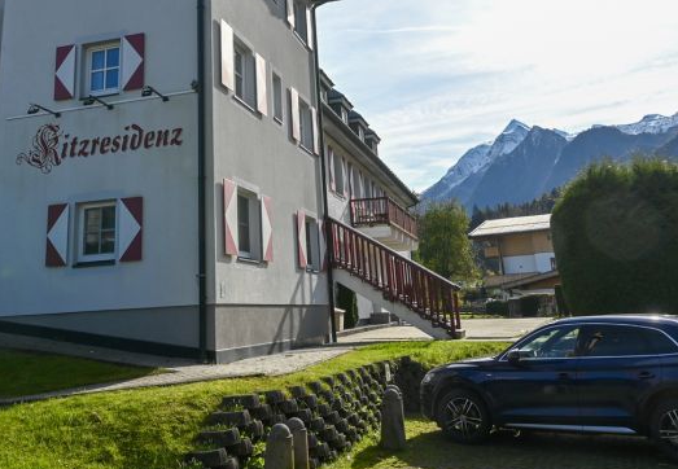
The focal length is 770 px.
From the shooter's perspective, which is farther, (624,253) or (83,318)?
(624,253)

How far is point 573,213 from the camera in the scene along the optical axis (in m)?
21.9

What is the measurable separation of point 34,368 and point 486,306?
4100 centimetres

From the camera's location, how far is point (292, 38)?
21.2 meters

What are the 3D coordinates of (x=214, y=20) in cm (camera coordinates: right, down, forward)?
(-257, -442, 1501)

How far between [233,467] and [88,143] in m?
8.62

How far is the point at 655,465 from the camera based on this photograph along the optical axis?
34.3 feet

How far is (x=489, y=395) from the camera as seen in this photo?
11.5 metres

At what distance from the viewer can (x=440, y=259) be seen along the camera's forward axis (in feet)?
173

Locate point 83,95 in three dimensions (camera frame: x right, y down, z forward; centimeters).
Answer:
(-530, -291, 1525)

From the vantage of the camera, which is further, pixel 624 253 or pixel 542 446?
pixel 624 253

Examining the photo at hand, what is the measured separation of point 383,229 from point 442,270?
57.7ft

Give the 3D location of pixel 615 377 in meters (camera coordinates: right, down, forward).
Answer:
(3.55, 1.75, 10.69)

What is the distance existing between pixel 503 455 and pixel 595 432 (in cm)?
124

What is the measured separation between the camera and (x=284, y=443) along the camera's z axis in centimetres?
826

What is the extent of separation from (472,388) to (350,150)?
23.6m

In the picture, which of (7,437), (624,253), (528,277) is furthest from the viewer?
(528,277)

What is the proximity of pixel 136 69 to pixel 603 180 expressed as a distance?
13520 mm

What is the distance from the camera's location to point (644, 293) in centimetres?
2080

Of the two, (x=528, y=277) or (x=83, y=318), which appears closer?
(x=83, y=318)

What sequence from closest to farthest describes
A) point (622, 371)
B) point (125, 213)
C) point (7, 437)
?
point (7, 437) < point (622, 371) < point (125, 213)

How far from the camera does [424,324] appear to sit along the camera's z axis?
19.4 meters

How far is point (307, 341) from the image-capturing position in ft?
63.4
